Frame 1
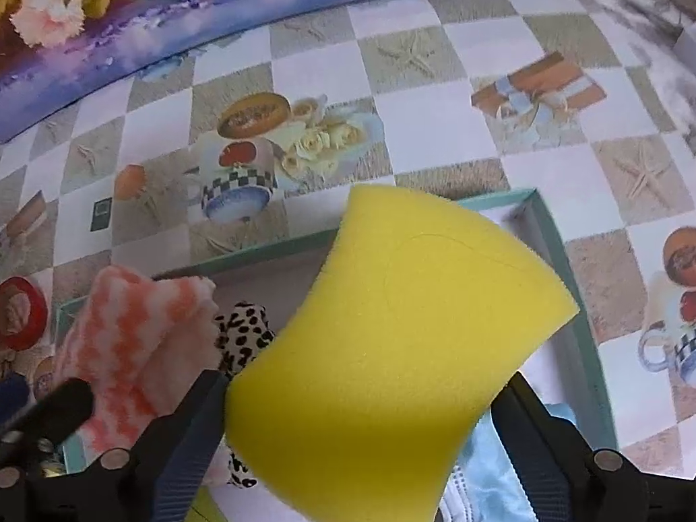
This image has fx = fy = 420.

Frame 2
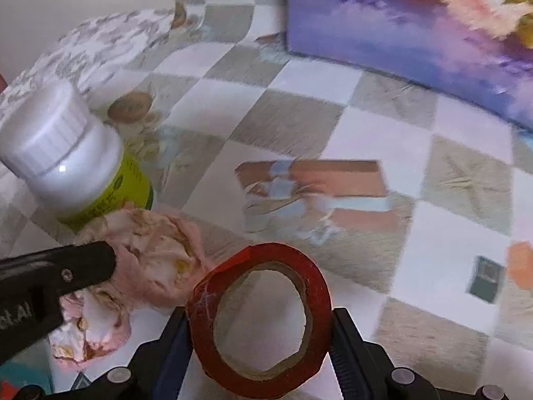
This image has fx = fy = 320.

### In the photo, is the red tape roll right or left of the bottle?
right

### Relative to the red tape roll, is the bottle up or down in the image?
up

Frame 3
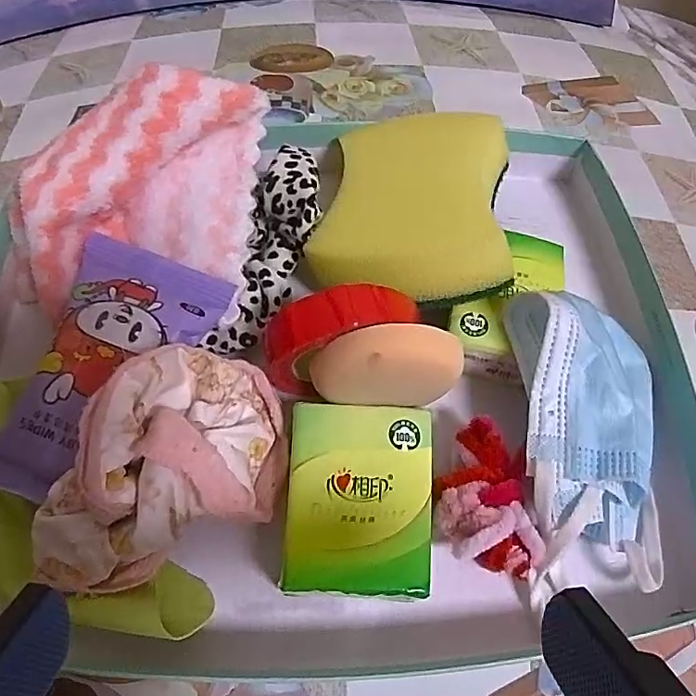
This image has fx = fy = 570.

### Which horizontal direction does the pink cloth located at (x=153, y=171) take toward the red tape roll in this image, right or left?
right

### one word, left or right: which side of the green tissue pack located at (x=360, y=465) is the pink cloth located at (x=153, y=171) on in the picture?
left

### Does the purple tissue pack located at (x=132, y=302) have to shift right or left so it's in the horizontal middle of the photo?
right

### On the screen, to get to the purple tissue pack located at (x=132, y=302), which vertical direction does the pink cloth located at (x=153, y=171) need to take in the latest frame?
down

